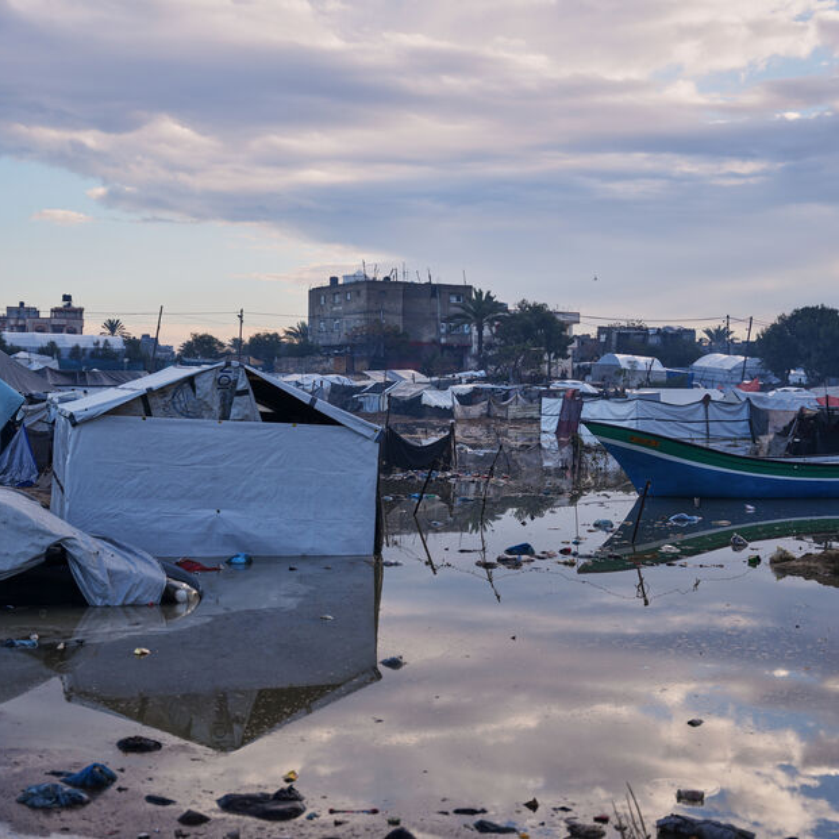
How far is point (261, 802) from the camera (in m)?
6.58
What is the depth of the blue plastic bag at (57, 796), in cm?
673.0
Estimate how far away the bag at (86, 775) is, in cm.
862.1
